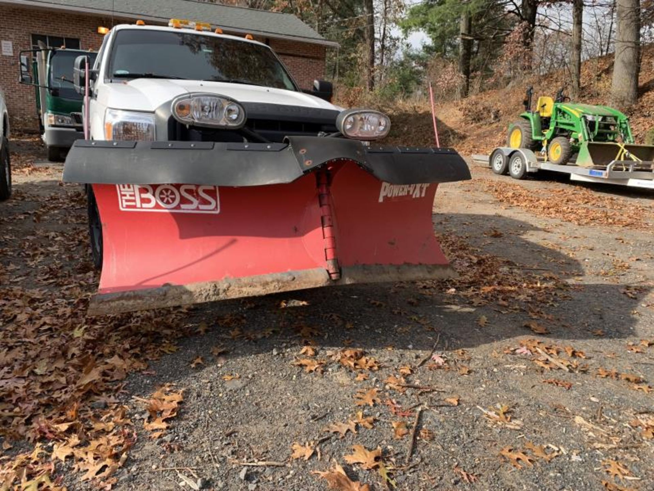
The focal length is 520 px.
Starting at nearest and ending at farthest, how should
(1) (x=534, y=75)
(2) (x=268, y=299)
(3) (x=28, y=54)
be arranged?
1. (2) (x=268, y=299)
2. (3) (x=28, y=54)
3. (1) (x=534, y=75)

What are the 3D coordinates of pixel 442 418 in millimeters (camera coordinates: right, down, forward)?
(616, 922, 2777)

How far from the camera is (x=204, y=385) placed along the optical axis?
2.96m

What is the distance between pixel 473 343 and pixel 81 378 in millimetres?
2553

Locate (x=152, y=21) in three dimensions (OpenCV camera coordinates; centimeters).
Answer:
(-627, -804, 1869)

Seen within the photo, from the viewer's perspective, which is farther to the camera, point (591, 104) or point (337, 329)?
point (591, 104)

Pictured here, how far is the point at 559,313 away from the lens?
441 centimetres

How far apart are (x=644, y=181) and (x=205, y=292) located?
34.0 ft

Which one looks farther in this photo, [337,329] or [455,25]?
[455,25]

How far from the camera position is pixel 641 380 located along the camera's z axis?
131 inches

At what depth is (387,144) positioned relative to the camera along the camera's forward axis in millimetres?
22297

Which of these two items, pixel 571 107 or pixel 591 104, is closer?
pixel 571 107

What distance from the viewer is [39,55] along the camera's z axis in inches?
559

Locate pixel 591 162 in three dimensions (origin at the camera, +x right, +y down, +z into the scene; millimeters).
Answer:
(5679, -1774, 11164)

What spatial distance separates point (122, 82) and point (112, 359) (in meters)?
2.39

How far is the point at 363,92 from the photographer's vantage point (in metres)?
27.9

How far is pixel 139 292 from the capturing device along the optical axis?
298 cm

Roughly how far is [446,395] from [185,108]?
223 cm

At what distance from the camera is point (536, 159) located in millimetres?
12477

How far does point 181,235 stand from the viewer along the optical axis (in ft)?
10.5

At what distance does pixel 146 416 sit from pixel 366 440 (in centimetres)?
112

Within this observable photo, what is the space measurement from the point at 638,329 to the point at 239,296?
322 cm

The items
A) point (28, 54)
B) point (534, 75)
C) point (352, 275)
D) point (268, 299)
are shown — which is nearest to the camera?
point (352, 275)
